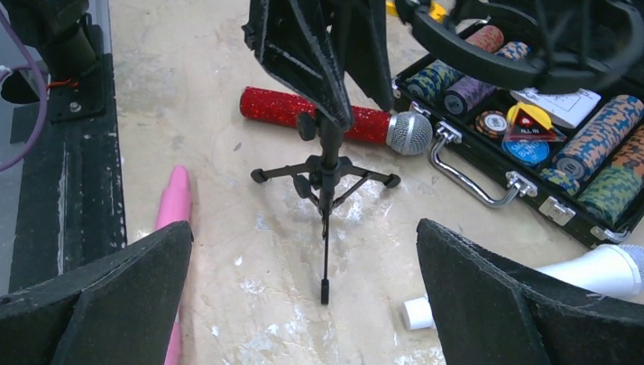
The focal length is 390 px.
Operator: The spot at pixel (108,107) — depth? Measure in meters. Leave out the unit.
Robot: 0.510
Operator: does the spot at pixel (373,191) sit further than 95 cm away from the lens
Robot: No.
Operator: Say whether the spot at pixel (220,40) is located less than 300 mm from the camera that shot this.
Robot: No.
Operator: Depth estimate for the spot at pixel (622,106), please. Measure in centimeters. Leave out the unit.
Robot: 46.5
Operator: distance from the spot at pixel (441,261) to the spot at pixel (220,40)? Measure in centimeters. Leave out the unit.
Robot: 56.5
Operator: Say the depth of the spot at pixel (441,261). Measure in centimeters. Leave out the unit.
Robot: 12.5
